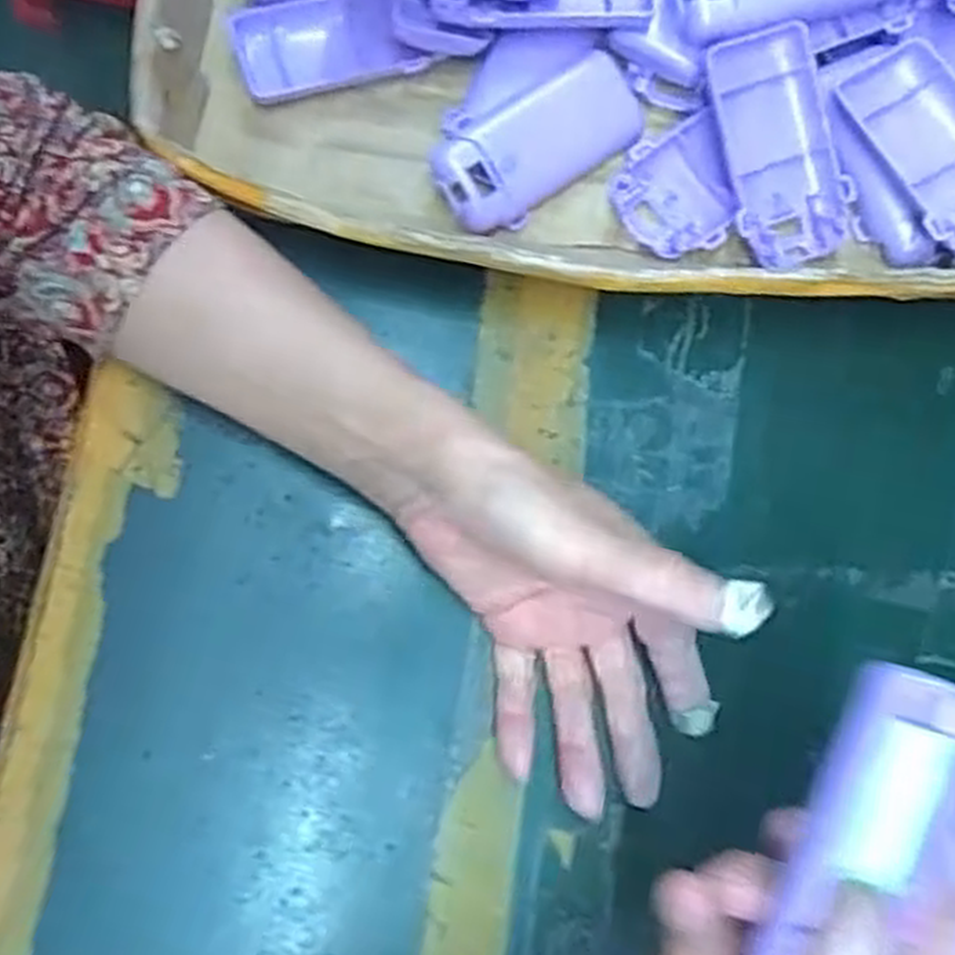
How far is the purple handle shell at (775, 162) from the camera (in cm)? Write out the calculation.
Edges: (751, 34), (803, 266)
True size ≈ 9.7 cm
Size in pixels = √((803 − 751)² + (266 − 34)²) = 238 px
Focal length ≈ 1000 px
Depth = focal length × true size / size in pixels = 1000 × 9.7 / 238 = 40.8 cm
